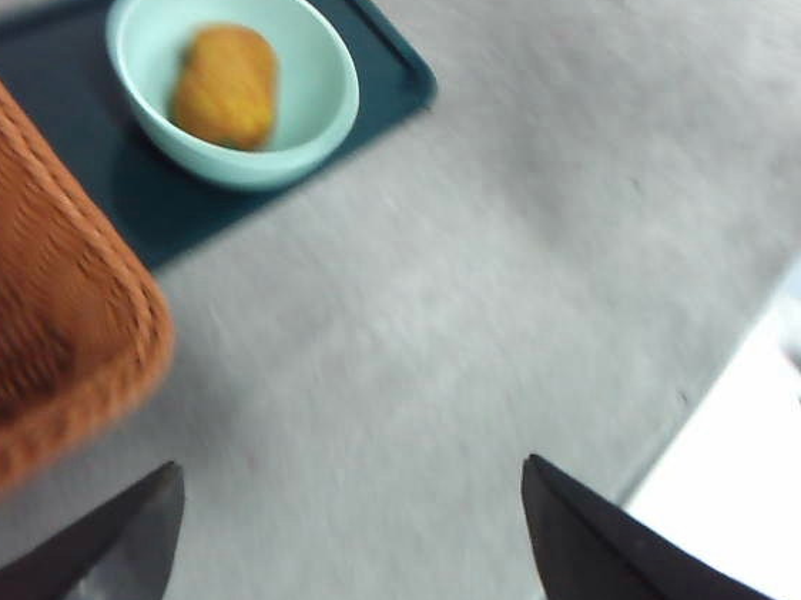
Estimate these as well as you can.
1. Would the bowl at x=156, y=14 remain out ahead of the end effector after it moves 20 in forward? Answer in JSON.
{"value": false}
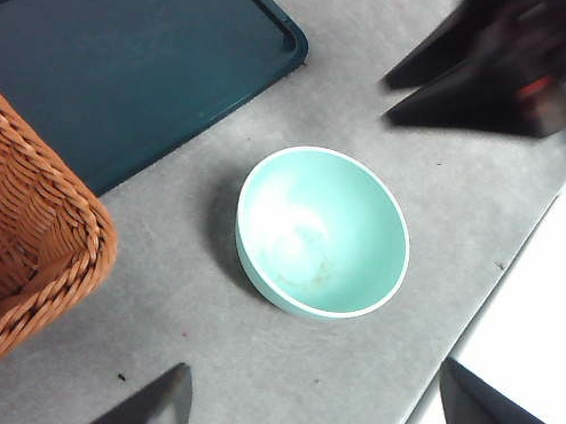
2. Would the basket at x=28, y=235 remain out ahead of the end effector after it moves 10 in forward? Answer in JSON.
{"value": false}
